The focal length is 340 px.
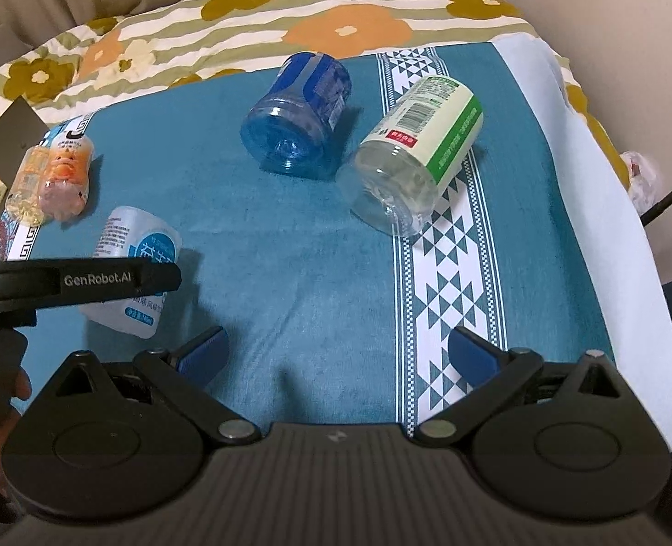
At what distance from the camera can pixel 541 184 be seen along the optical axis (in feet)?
0.752

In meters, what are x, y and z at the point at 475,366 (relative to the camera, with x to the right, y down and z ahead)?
(0.049, 0.033, 0.111)

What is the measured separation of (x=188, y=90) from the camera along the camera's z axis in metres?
0.337

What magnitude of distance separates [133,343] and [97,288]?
0.431 ft

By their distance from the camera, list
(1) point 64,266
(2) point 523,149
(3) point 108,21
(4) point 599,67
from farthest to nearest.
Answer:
(3) point 108,21, (4) point 599,67, (2) point 523,149, (1) point 64,266

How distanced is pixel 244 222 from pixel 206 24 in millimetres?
922

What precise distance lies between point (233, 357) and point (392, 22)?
2.611ft

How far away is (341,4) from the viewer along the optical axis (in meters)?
0.696

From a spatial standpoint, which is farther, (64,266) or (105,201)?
(105,201)

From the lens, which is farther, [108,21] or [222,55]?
[108,21]

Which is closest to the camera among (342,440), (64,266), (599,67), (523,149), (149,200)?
(342,440)

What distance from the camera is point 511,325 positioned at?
0.646 feet

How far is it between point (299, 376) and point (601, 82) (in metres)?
0.912

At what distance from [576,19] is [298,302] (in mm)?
981

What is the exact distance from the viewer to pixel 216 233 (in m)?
0.252

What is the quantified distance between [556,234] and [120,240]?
29.6 cm

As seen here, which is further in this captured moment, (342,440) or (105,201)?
(105,201)

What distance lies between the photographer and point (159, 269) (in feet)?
0.514

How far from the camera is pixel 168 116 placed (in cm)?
32.2

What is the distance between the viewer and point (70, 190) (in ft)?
0.826

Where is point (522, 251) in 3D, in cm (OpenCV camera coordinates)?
(12.9, -1.3, 21.4)

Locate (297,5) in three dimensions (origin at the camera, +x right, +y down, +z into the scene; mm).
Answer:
(-106, -724, 718)

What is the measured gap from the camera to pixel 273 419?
0.195 meters
